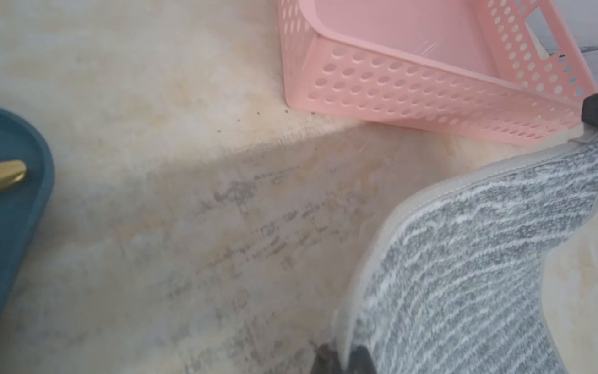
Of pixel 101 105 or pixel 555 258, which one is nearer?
pixel 101 105

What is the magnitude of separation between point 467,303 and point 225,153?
0.587 ft

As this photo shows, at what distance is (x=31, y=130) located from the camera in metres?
0.168

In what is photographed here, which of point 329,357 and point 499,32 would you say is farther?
point 499,32

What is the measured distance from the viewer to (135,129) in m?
0.197

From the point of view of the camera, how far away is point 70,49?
20.1cm

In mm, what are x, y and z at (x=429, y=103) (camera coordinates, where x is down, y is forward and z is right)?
(-64, 240, 109)

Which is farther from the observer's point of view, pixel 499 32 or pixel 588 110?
pixel 499 32

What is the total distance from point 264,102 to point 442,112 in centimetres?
15.2

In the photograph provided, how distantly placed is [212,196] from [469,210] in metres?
0.147

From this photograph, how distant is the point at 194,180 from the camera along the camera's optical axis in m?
0.198

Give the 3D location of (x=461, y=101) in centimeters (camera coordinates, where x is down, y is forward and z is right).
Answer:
(-6.7, 24.0, 13.6)

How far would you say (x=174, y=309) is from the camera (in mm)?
172

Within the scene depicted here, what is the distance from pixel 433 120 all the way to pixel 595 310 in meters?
0.256

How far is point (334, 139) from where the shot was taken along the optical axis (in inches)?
9.72

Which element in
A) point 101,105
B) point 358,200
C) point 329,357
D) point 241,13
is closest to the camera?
point 329,357

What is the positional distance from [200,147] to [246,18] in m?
0.121

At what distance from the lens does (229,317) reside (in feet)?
0.587

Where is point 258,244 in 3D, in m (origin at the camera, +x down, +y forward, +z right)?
(0.034, 0.198, -0.024)

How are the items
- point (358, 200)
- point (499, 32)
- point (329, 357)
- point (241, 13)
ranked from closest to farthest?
point (329, 357), point (358, 200), point (241, 13), point (499, 32)

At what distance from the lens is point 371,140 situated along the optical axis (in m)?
0.260

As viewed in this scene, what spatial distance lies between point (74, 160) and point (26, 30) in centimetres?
8.3

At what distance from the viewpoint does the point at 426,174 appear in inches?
10.66
